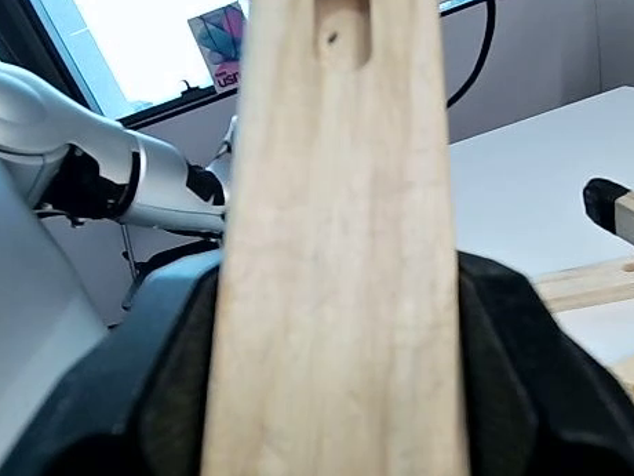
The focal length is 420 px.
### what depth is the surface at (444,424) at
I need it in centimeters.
6.4 cm

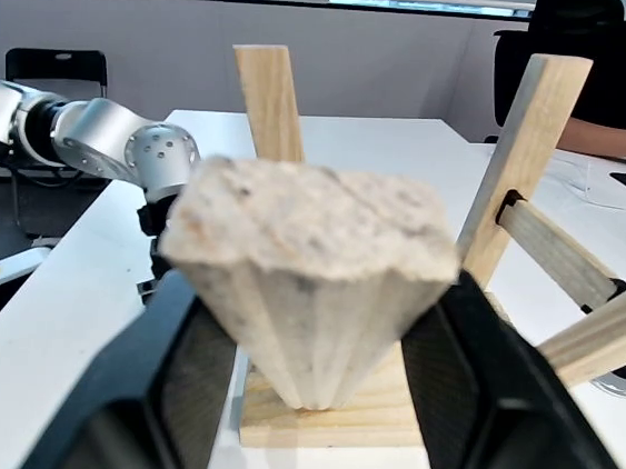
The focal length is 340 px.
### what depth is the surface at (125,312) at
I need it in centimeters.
32.0 cm

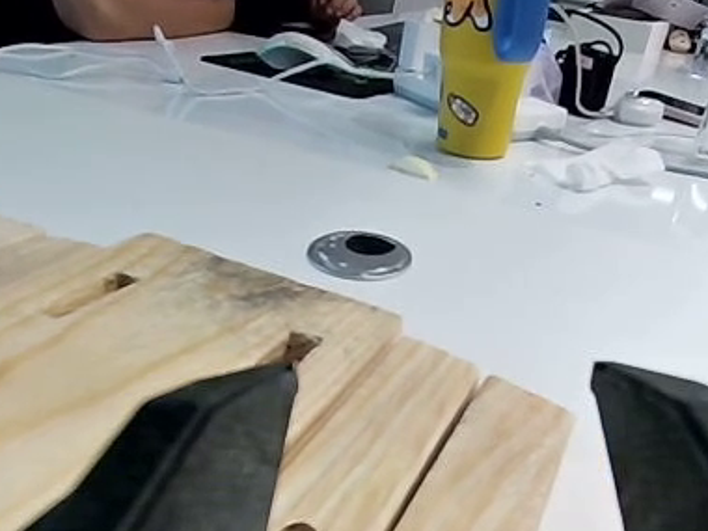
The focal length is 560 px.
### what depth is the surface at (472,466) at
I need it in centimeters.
16.0 cm

